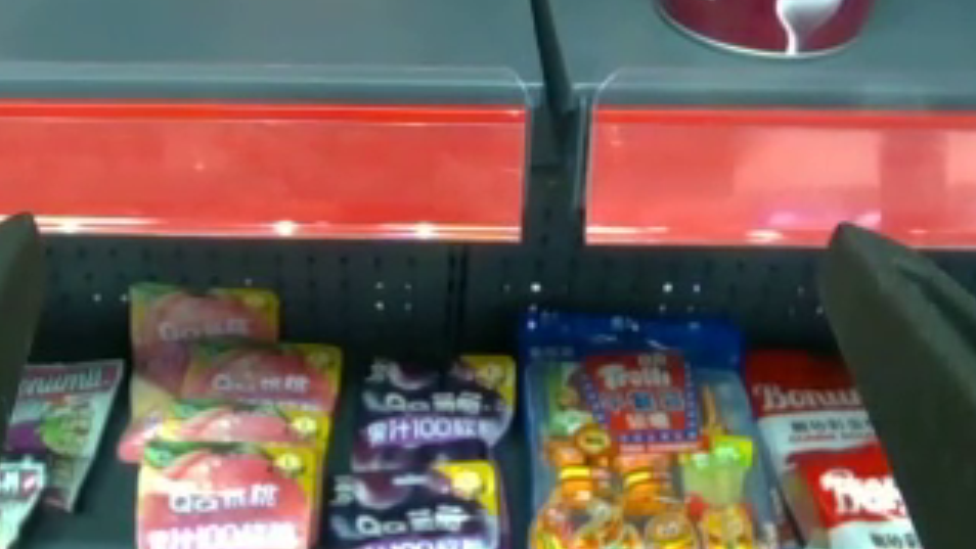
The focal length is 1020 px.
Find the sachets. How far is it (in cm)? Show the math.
Pixel: (661, 483)
Opposite edges: (529, 475), (762, 475)
Span in pixels = 762 - 529 = 233 px
Physical span: about 15.1 cm
Depth = focal length * physical span / span in pixels = 1020 * 15.1 / 233 = 66.1 cm
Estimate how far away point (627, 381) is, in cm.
69.3
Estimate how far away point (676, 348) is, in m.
0.71
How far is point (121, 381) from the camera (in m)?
0.74
